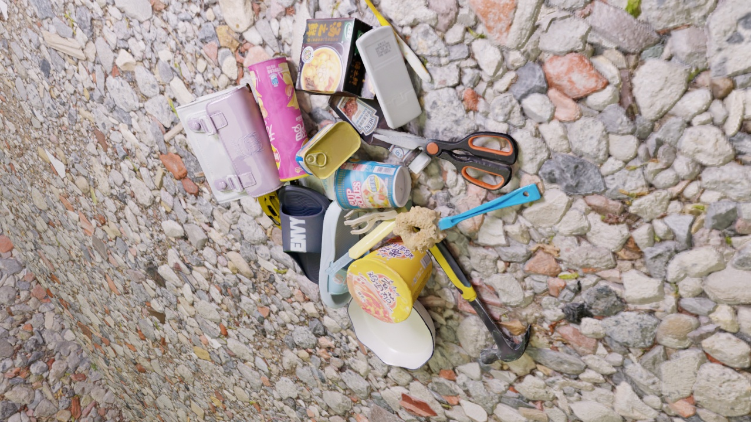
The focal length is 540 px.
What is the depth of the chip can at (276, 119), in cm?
96.1
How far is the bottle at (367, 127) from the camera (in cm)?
88.6
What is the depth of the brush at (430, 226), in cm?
87.1
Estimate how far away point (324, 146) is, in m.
0.887
